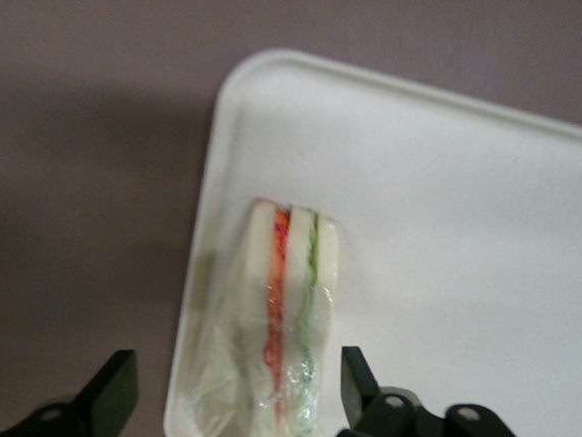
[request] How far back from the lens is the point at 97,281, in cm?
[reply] approx. 23.9 centimeters
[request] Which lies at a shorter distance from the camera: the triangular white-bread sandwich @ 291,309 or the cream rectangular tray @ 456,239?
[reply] the triangular white-bread sandwich
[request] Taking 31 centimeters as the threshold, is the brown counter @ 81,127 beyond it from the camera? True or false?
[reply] false
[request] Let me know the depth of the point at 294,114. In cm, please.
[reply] approx. 21.2 centimeters
